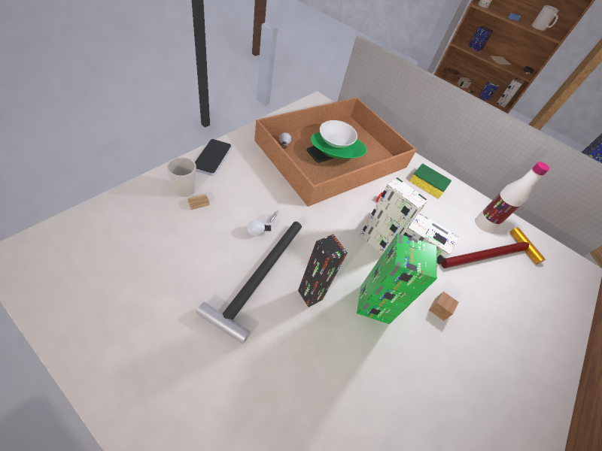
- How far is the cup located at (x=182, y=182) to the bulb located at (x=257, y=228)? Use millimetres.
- 212 millimeters
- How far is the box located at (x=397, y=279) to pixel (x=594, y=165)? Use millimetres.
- 871 millimeters
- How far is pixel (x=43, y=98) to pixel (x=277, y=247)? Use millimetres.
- 2286 millimeters
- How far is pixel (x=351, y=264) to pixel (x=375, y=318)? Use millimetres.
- 141 millimeters
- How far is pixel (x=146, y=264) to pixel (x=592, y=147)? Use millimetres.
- 2099 millimeters
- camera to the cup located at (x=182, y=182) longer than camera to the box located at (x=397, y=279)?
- yes
